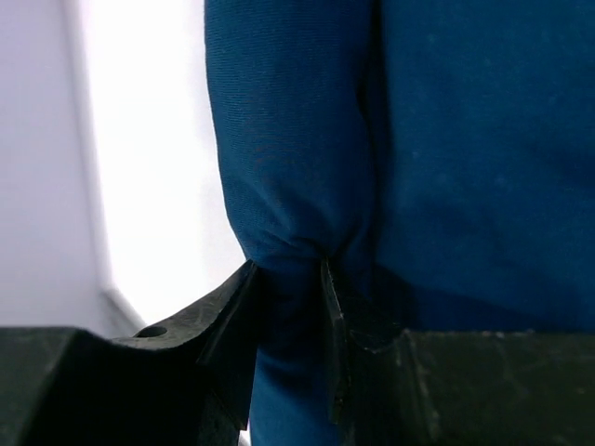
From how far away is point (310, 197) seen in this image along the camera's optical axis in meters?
0.115

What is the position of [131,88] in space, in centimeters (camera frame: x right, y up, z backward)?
(-16.2, 12.4, -33.9)

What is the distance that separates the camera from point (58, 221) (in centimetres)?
51.0

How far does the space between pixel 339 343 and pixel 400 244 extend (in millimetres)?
65

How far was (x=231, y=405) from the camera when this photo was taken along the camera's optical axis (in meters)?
0.084

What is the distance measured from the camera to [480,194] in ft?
0.336

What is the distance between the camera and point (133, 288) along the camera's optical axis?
435 millimetres

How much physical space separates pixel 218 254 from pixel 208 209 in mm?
32

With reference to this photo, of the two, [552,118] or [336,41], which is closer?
[552,118]

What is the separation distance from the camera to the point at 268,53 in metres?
0.106

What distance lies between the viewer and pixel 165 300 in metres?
0.355

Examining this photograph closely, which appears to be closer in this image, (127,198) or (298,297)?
(298,297)

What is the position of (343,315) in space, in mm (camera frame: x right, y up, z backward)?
(9, -23, -87)

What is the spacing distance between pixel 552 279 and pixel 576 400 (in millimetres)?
76

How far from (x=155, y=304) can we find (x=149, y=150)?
0.160 m

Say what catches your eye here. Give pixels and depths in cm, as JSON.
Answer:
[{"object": "navy t-shirt", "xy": [446, 140], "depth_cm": 10.6}]

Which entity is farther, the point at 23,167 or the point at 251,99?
the point at 23,167

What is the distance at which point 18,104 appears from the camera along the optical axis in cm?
46.0
